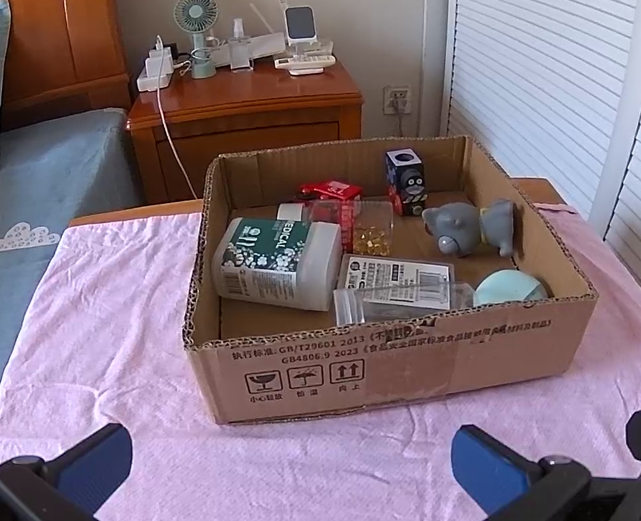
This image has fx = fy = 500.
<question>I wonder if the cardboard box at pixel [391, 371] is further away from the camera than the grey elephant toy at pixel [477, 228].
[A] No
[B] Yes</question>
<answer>[A]</answer>
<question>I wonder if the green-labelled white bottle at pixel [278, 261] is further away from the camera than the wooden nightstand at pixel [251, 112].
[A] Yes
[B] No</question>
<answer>[B]</answer>
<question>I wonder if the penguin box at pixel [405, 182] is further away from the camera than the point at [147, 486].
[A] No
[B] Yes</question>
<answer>[B]</answer>
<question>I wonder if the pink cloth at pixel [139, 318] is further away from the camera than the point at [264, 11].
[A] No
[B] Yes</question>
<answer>[A]</answer>
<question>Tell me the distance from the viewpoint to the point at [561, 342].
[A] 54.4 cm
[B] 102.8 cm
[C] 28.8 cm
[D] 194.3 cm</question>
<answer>[C]</answer>
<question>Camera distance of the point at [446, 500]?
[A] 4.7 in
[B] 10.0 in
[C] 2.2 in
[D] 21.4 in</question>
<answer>[B]</answer>
